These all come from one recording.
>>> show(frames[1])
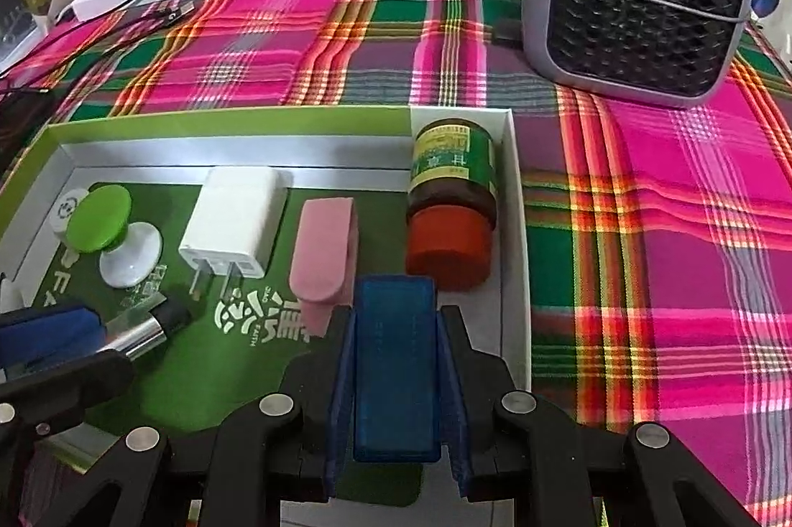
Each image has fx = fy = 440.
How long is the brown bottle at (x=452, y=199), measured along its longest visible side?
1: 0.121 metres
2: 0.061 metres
2
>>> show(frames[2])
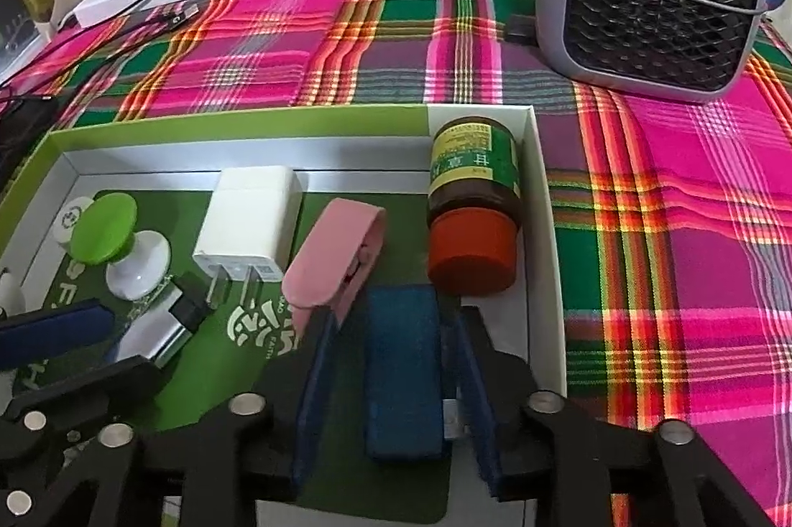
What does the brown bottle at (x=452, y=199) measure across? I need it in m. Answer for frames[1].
0.029 metres
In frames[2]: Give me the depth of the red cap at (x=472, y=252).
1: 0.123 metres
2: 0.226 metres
1
